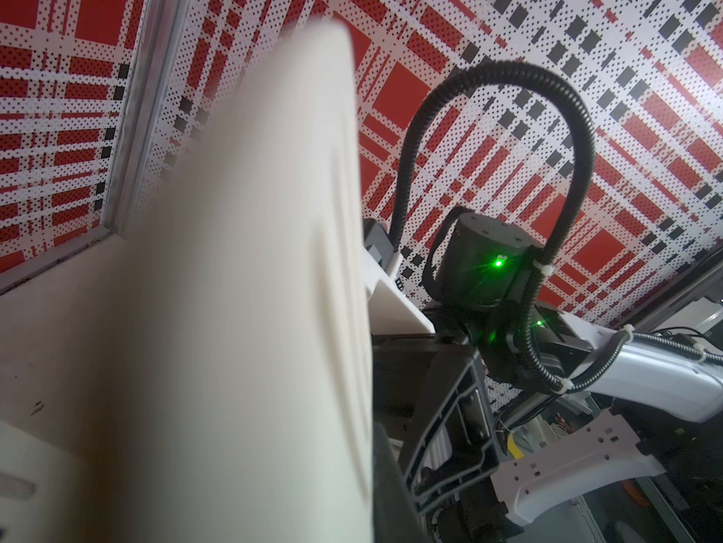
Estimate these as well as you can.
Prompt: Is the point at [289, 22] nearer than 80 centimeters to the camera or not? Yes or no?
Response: yes

